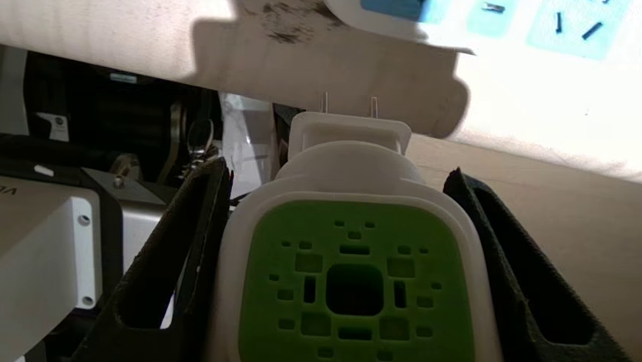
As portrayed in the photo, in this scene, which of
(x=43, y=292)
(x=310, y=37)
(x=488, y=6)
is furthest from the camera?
(x=43, y=292)

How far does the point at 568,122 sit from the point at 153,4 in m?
0.207

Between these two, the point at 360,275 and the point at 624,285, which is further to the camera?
the point at 624,285

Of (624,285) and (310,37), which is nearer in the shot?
(310,37)

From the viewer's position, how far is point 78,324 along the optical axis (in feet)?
1.383

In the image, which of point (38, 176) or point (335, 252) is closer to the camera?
point (335, 252)

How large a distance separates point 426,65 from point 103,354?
0.203 meters

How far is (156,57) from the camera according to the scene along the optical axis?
0.244 meters

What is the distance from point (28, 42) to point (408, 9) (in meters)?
0.187

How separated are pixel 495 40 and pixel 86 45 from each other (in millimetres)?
189

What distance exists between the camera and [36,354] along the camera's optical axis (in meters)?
0.415

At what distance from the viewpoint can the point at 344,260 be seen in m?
0.086

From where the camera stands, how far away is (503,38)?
201 mm

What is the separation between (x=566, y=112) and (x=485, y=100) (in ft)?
0.128

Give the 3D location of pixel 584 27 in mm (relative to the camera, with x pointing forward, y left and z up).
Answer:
(199, -102, 59)

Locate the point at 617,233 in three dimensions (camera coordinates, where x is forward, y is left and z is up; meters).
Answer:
(1.055, -0.620, -0.111)

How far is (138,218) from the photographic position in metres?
0.384

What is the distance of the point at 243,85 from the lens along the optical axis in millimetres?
254

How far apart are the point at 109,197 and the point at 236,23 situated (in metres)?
0.224

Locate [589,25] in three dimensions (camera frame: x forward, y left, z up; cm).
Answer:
(19.9, -10.4, 6.0)

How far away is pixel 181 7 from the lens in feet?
0.747

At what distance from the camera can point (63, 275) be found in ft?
1.253

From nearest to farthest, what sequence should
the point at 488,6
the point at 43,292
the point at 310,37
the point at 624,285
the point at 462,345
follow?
the point at 462,345, the point at 488,6, the point at 310,37, the point at 43,292, the point at 624,285
